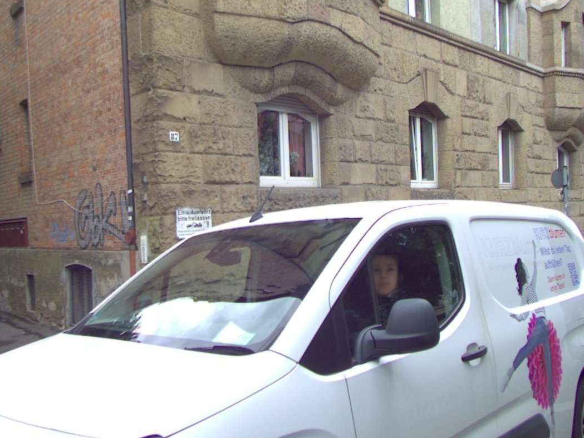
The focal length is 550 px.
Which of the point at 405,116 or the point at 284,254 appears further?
the point at 405,116

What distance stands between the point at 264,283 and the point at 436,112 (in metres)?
9.39

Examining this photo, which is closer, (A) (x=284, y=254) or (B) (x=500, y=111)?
(A) (x=284, y=254)

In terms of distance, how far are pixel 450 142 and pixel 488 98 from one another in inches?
80.6

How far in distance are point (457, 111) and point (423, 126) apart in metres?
0.74

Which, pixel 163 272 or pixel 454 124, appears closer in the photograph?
pixel 163 272

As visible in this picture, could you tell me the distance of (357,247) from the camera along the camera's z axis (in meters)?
2.33

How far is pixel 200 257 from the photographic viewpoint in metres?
3.50

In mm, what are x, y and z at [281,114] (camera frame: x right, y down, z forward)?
(-192, -1612, 8945)

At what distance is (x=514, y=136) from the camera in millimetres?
15528

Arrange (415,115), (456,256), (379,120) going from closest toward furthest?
(456,256), (379,120), (415,115)

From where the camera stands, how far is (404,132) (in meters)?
11.0

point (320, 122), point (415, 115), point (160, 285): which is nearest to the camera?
point (160, 285)

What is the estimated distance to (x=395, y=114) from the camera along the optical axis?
10771 millimetres

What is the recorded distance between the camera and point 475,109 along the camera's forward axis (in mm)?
13191

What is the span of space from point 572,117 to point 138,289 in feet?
53.9

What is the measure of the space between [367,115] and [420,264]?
24.4ft

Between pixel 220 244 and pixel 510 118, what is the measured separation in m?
13.5

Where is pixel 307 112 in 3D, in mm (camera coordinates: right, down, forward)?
(241, -1723, 9408)

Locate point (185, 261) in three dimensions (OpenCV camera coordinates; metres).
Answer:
(-0.67, 0.25, 3.39)

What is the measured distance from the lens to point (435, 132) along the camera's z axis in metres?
12.5

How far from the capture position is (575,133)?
59.1ft

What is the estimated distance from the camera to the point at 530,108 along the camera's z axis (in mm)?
15619
